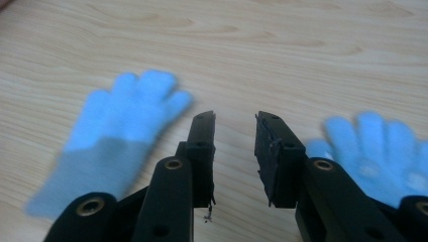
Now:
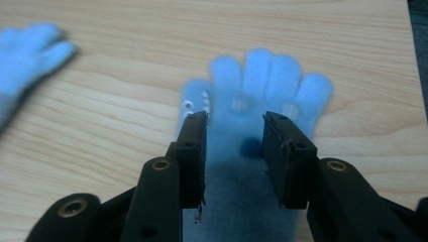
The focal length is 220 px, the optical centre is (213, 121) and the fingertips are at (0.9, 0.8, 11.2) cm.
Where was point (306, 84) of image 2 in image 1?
[422, 151]
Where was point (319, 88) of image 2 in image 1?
out of view
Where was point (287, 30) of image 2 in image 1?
[388, 93]
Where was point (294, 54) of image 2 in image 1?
[402, 119]
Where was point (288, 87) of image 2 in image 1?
[407, 154]
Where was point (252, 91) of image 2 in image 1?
[375, 156]
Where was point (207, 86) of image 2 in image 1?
[327, 147]
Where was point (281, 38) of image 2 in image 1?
[384, 101]
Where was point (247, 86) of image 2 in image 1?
[368, 151]
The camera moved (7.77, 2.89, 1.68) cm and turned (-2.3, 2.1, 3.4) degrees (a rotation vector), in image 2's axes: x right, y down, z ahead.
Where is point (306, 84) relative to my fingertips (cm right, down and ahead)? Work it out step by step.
Match in image 1: (422, 151)
Lens distortion: small
Corrected for the turn = (422, 151) rotated by (2.3, -2.1, -3.4) degrees = (408, 129)
Shift in x = 408 − 306 = 102 px
Pixels from centre = 408 − 213 = 195 px
Depth = (focal length × move right − pixels from centre × move ahead) ÷ shift = (220 × 7.77 − 195 × 1.68) ÷ 102 = (1709.4 − 327.6) ÷ 102 = 1381.8 ÷ 102 = 13.5 cm
Right of the camera = (x − centre x) × depth ÷ focal length = (306 − 213) × 13.5 ÷ 220 = 5.7 cm
Down from the camera = (y − centre y) × depth ÷ focal length = (84 − 121) × 13.5 ÷ 220 = -2.3 cm
From the fingertips = (right, down, depth) − fingertips = (5.7, -2.3, 13.5) − (0.9, 0.8, 11.2) = (4.8, -3.1, 2.3) cm
Between the fingers? no
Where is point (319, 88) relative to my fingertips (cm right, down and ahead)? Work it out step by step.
Match in image 1: out of view, so can't triangulate
Depth ≈ 13.0 cm
Right of the camera = (x − centre x) × depth ÷ focal length = (319 − 213) × 13.0 ÷ 220 = 6.3 cm
Down from the camera = (y − centre y) × depth ÷ focal length = (88 − 121) × 13.0 ÷ 220 = -1.9 cm
From the fingertips = (right, down, depth) − fingertips = (6.3, -1.9, 13.0) − (0.9, 0.8, 11.2) = (5.4, -2.7, 1.8) cm
Between the fingers? no
